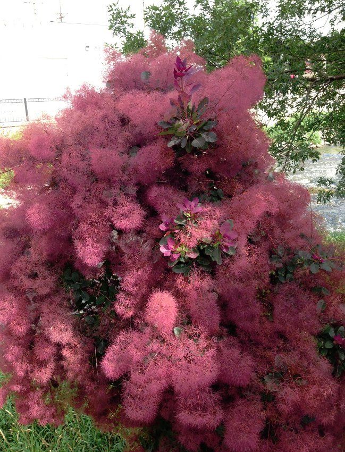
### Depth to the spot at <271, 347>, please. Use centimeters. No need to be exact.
168 centimeters

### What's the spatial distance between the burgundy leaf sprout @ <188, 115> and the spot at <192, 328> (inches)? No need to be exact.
26 inches

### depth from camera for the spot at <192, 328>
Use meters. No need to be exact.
1.60 meters

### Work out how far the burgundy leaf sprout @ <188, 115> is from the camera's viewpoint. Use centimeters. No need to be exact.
165 centimeters

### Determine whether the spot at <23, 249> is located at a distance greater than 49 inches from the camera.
Yep

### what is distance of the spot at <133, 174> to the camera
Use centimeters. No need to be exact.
171 centimeters

